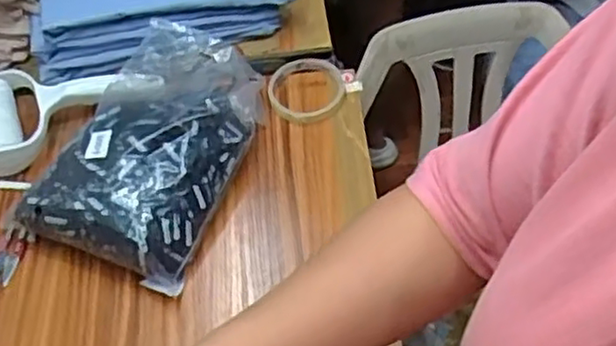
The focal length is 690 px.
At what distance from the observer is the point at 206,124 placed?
66.8cm

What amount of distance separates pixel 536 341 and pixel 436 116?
82.3 centimetres

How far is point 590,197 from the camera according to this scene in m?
0.261

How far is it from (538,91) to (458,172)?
68 millimetres

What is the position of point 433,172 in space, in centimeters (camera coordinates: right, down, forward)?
(7.5, 0.0, 40.7)

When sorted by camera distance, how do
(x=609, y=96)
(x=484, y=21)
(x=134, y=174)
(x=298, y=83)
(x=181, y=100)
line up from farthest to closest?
(x=484, y=21) → (x=298, y=83) → (x=181, y=100) → (x=134, y=174) → (x=609, y=96)

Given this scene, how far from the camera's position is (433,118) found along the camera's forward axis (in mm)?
1062

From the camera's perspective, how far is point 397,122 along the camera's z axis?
6.108 ft

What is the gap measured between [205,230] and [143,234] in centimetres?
6.7

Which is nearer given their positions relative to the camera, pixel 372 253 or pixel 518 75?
pixel 372 253

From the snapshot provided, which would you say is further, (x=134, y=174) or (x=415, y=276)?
(x=134, y=174)

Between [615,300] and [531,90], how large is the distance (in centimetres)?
14.3

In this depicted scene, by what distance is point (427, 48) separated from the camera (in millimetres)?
1006

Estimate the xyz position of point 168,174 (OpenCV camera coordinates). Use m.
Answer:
(-0.125, 0.001, 0.626)

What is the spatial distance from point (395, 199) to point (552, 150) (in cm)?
11.3

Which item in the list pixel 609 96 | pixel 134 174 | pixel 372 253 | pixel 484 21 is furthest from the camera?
pixel 484 21

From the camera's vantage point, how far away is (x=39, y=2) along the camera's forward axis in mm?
775

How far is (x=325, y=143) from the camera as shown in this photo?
73.2cm

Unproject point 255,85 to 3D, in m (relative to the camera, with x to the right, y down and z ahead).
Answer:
(-0.054, -0.092, 0.725)

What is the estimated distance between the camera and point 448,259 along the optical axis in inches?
15.28

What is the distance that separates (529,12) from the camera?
101.3 centimetres

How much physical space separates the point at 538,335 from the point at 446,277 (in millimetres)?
126

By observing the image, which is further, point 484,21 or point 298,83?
point 484,21
